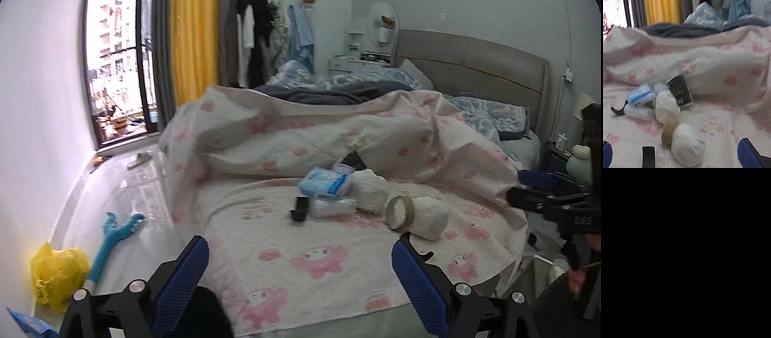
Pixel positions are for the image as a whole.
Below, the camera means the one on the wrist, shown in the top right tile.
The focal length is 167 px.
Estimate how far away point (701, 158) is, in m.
0.240
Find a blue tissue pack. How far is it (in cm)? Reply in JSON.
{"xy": [641, 97], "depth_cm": 34.3}
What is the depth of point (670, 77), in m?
0.422
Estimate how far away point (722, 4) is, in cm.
195.6
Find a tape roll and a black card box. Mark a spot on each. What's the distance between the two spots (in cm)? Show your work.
Tape roll: pixel (669, 128), depth ≈ 26.9 cm
Black card box: pixel (680, 90), depth ≈ 39.0 cm
Offset across the image ≈ 6.8 cm
Depth offset = 39.0 - 26.9 = 12.1 cm
Total distance = sqrt(offset across the image^2 + depth offset^2) = sqrt(6.8^2 + 12.1^2) = 13.9 cm
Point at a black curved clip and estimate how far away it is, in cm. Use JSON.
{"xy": [648, 159], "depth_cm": 25.2}
